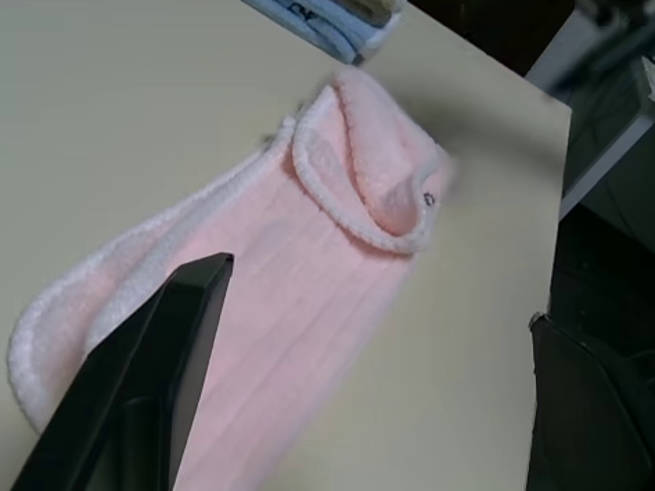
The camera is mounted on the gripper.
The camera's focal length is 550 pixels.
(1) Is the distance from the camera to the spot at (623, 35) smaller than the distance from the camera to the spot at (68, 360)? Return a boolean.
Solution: false
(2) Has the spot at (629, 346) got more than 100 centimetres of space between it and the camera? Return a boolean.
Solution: true
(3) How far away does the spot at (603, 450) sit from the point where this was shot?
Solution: 8.9 centimetres
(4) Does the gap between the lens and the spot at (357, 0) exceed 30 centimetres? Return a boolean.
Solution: true
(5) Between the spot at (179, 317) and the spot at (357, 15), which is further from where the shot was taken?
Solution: the spot at (357, 15)
